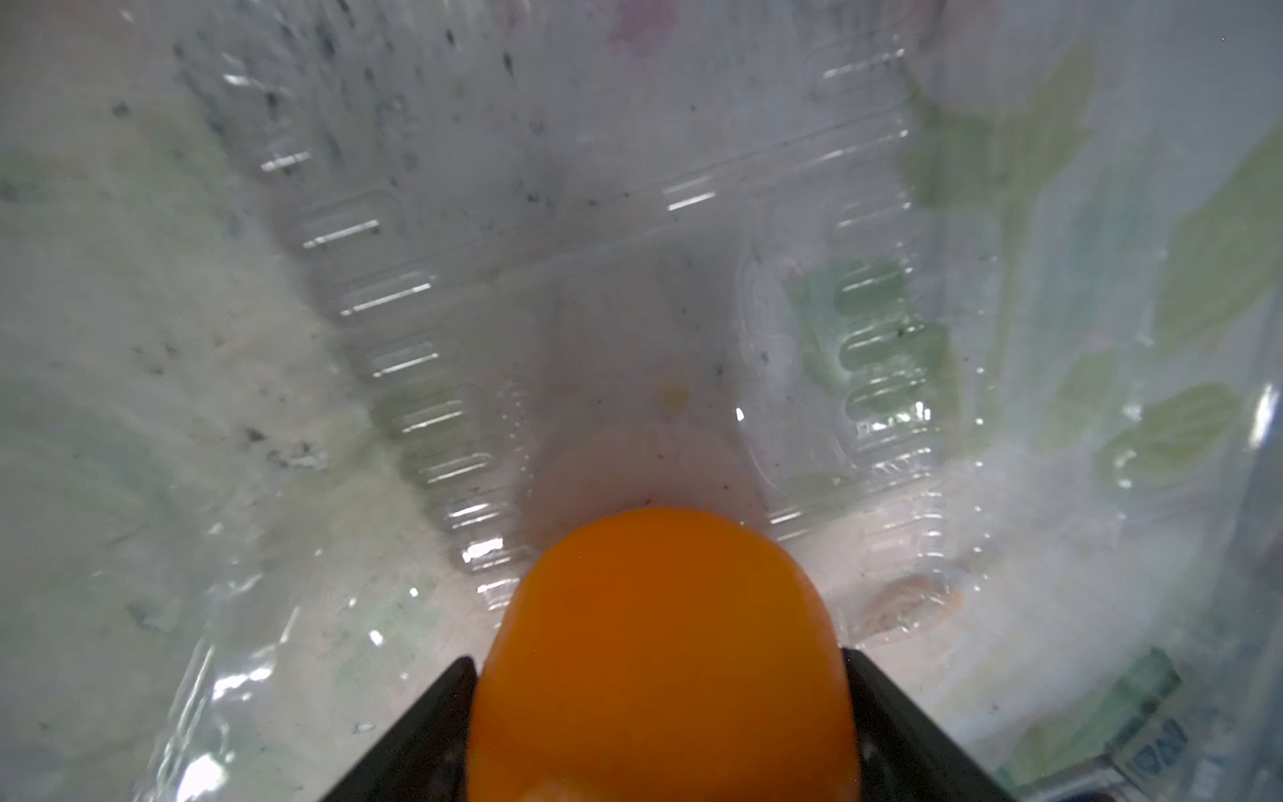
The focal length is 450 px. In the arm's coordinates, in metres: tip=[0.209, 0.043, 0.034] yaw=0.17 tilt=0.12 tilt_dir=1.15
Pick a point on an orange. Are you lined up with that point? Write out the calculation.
Orange: at (661, 683)
Where the gripper would land: (642, 583)
Offset right in the image ~ 0.001 m
Offset up in the image ~ 0.019 m (measured parallel to the ground, though from here the point appears below the landing spot)
Image right, in the arm's axes = (cos(yaw), sin(yaw)) = (cos(0.17), sin(0.17)) = (0.986, 0.169)
Image up, in the arm's axes = (-sin(yaw), cos(yaw)) = (-0.169, 0.986)
Move = offset right * image right + offset up * image up = 0.001 * (0.986, 0.169) + 0.019 * (-0.169, 0.986) = (-0.002, 0.019) m
Goal = tip + move = (0.209, 0.043) + (-0.002, 0.019) = (0.207, 0.062) m
Length of the move = sqrt((-0.002)**2 + 0.019**2) = 0.019 m
Lined up (within 0.02 m)? 0.019 < 0.02, so yes
